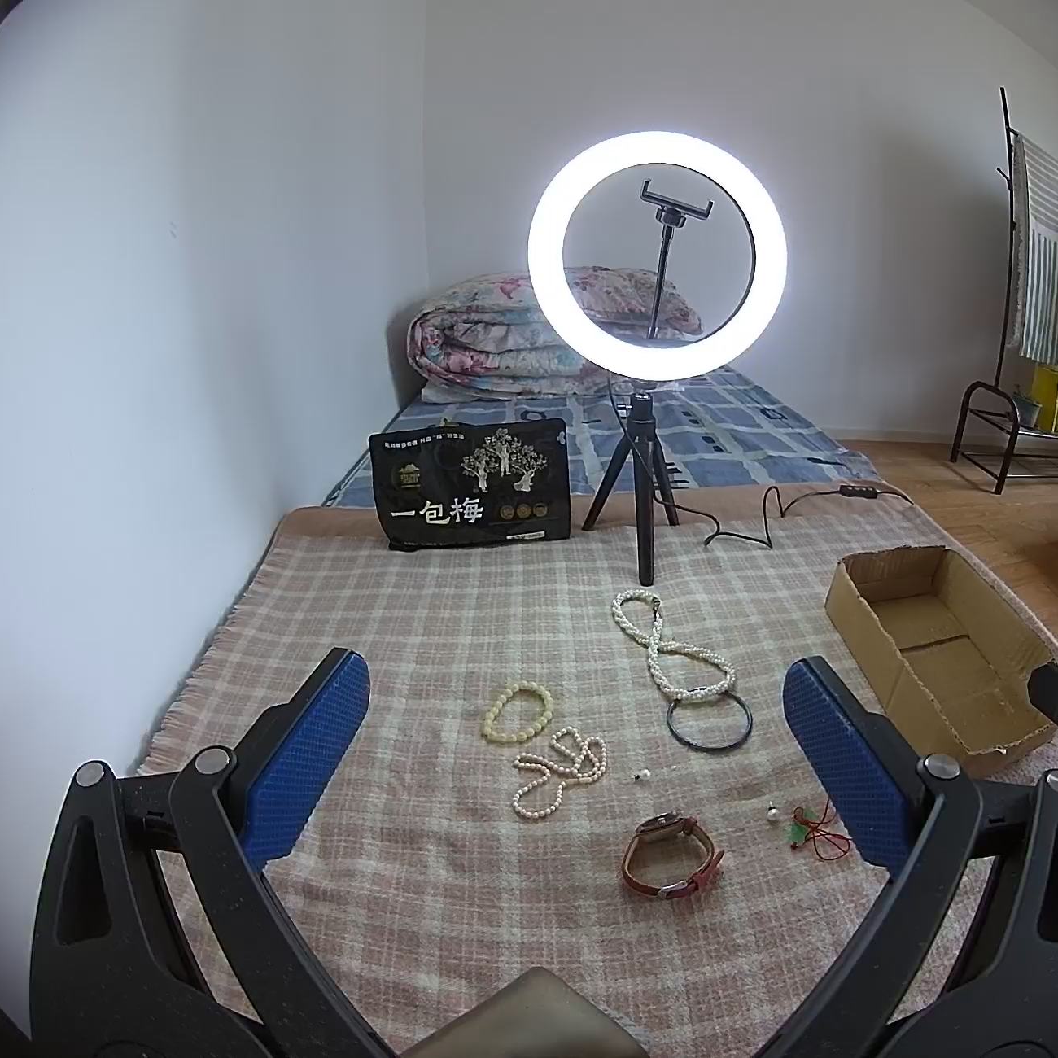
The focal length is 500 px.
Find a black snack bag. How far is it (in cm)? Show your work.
Location: (449, 487)
Endpoints: (373, 490), (568, 476)
Size in pixels = √((568 − 373)² + (490 − 476)²) = 196 px
True size ≈ 23.6 cm
Depth = focal length × true size / size in pixels = 500 × 23.6 / 196 = 60.2 cm
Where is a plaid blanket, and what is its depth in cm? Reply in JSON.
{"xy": [417, 887], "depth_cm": 24.4}
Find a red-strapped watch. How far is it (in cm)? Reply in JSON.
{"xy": [671, 824], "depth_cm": 27.2}
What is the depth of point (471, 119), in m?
1.277
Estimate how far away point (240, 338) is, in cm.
51.2
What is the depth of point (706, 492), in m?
0.724
